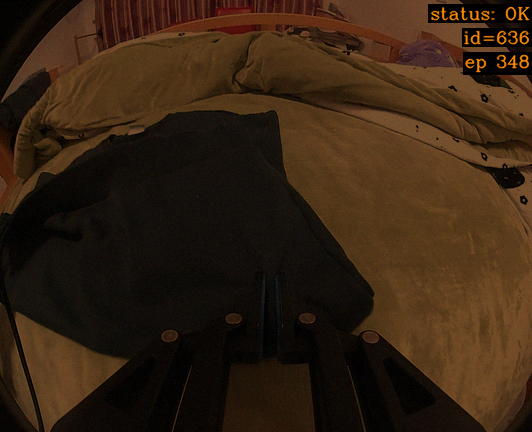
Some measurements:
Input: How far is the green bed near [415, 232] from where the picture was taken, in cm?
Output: ~18.0 centimetres
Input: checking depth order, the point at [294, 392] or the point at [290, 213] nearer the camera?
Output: The point at [294, 392]
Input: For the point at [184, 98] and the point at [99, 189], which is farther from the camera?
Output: The point at [184, 98]
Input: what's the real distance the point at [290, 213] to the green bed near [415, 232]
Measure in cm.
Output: ~14.3 centimetres
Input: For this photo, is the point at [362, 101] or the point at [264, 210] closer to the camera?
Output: The point at [264, 210]
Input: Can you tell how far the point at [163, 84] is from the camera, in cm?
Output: ~37.0 centimetres
